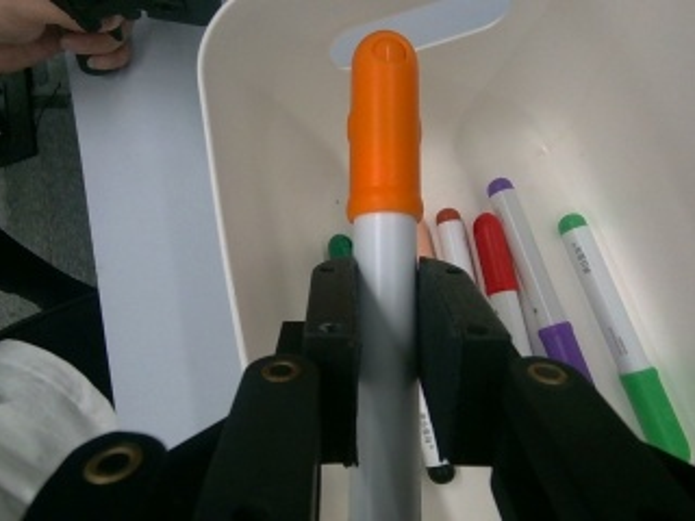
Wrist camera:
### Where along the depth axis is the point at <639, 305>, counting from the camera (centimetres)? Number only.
25.0

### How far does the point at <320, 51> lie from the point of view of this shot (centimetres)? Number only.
20.8

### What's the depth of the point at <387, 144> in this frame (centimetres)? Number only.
10.6

